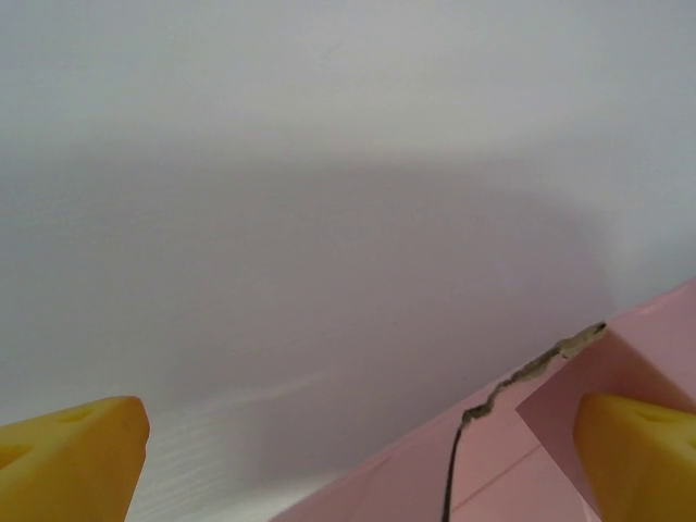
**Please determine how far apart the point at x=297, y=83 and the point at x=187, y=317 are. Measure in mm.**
132mm

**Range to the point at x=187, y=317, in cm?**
17.9cm

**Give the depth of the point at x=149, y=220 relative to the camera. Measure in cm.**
18.1cm

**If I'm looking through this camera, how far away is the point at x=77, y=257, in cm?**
16.8cm

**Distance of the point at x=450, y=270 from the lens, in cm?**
23.8cm

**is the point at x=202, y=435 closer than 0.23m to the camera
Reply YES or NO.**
YES

